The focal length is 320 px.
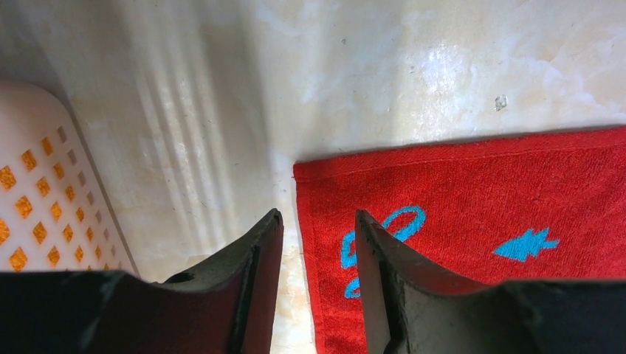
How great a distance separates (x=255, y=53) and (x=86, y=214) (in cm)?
10.3

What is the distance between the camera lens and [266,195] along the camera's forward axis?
17.4 cm

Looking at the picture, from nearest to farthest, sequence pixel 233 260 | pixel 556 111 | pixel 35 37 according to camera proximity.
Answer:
pixel 233 260
pixel 35 37
pixel 556 111

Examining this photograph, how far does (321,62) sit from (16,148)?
0.380 feet

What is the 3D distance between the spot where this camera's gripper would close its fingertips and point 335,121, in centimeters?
4.8

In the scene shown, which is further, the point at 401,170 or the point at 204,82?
the point at 401,170

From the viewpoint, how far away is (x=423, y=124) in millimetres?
158

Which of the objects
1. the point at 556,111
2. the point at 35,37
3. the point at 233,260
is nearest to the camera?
the point at 233,260

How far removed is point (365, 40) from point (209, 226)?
0.419ft

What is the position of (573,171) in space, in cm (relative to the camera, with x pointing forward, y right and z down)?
(17.1, 13.8, -0.3)

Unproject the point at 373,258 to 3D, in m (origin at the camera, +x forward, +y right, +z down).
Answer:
(0.098, 0.017, 0.025)

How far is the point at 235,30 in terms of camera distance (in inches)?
5.34

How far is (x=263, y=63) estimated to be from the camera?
14.2 cm

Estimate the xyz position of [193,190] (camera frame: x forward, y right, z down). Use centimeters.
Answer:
(17.1, -6.7, 0.7)

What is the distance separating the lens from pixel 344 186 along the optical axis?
172 mm

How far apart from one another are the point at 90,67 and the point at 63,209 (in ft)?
0.210

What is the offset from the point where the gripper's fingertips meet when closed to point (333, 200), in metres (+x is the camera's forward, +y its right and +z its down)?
(0.027, 0.008, -0.006)

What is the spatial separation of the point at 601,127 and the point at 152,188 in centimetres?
23.6

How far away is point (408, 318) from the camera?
0.062 meters

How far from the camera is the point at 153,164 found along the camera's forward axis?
16.3cm

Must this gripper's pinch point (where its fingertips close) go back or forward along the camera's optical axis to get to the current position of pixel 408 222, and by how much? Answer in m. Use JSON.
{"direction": "forward", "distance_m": 0.035}

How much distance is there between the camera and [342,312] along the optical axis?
0.216 m

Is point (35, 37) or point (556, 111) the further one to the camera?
point (556, 111)

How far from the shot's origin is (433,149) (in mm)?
164

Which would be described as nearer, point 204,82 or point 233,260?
point 233,260

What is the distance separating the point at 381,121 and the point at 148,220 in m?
0.138

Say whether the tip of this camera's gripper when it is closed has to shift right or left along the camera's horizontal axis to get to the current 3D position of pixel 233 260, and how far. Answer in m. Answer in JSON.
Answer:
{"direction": "left", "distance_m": 0.023}
